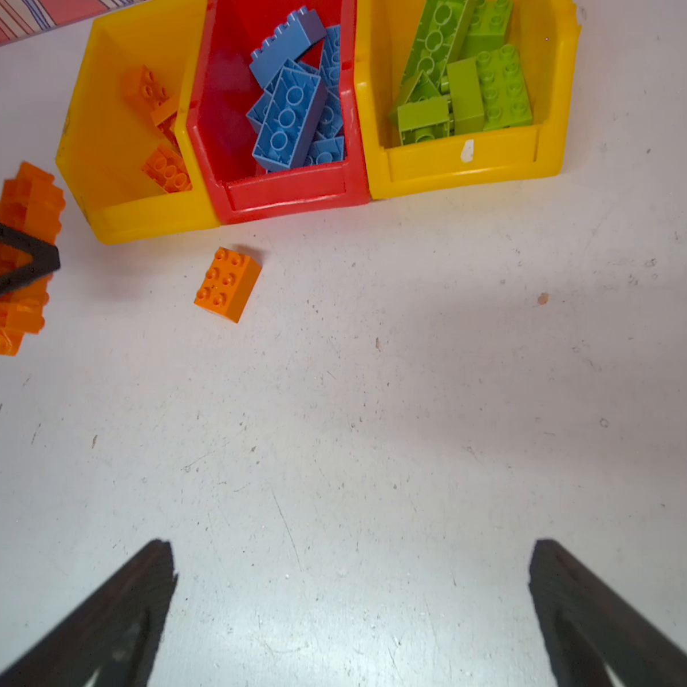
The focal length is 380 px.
Edge to edge, how wide is the orange brick at column 233, row 273?
a. 36 mm
b. 115 mm
c. 53 mm
d. 78 mm
a
Need the closer of the red container at column 252, row 194 and the yellow bin at column 508, row 153 to the camera.
a. the red container
b. the yellow bin
b
Quick one: depth of the orange brick at column 233, row 273?
a. 130 mm
b. 296 mm
c. 447 mm
d. 196 mm
b
